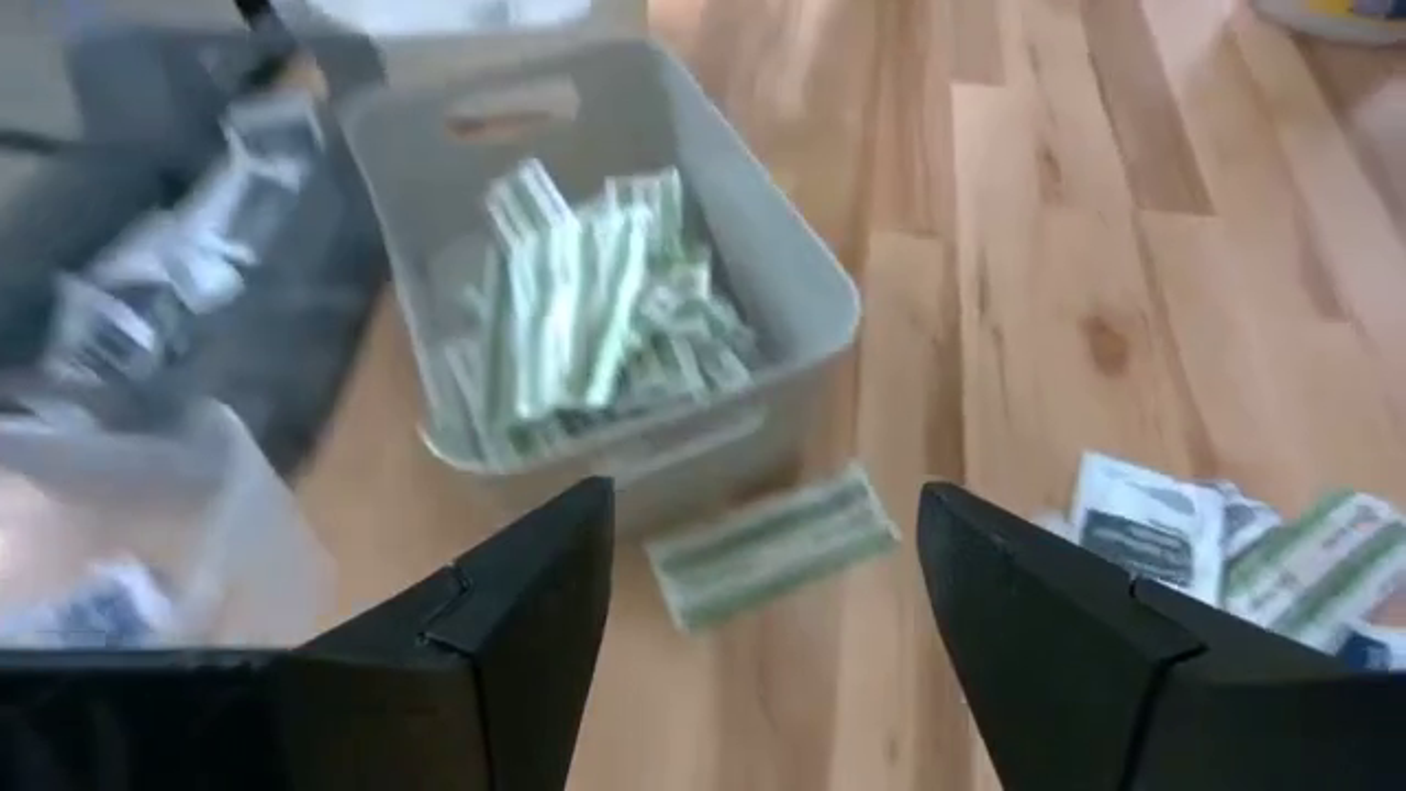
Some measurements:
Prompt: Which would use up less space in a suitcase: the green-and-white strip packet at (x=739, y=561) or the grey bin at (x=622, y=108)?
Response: The green-and-white strip packet

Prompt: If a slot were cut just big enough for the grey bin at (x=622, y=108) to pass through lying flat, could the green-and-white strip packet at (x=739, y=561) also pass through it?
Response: Yes

